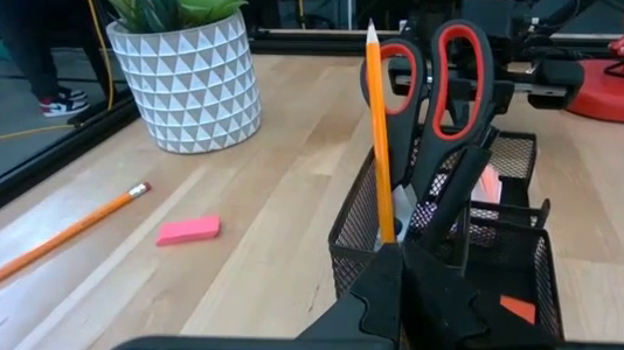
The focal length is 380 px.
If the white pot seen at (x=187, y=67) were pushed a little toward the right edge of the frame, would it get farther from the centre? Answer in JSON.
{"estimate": "no"}
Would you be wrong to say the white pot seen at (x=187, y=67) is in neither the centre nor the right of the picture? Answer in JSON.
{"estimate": "no"}
